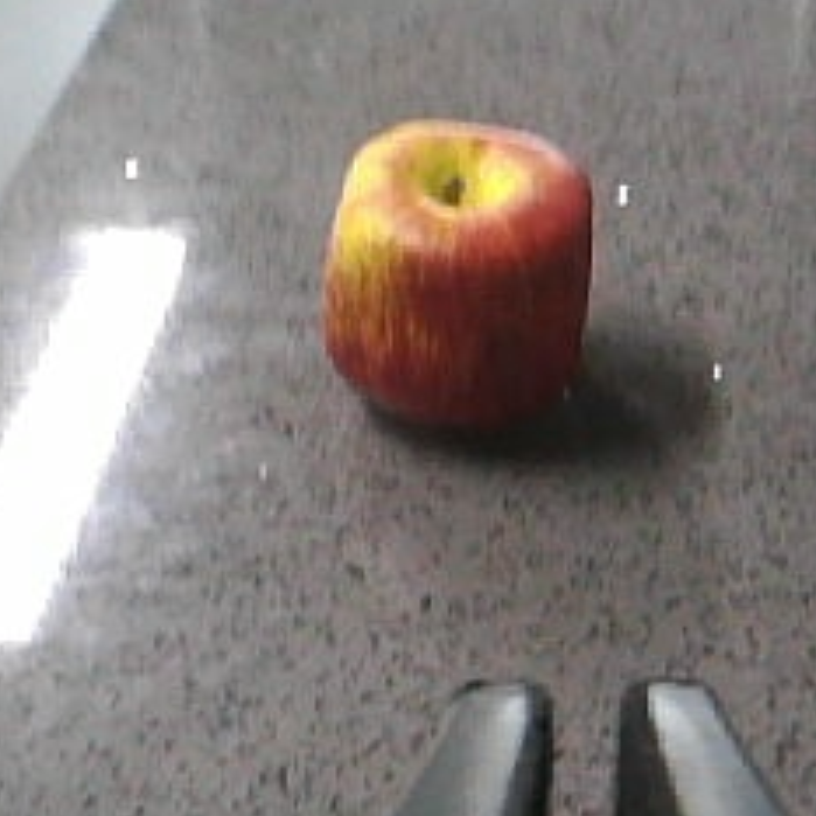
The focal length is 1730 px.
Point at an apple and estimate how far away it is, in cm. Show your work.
Location: (464, 218)
Edge pixels: (444, 426), (471, 123)
Apparent size = sqrt((471 - 444)**2 + (426 - 123)**2) = 304 px
Physical size ~ 7.6 cm
Distance = focal length * physical size / apparent size = 1730 * 7.6 / 304 = 43.2 cm
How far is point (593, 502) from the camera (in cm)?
42.0
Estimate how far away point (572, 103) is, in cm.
57.3
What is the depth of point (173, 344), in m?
0.462
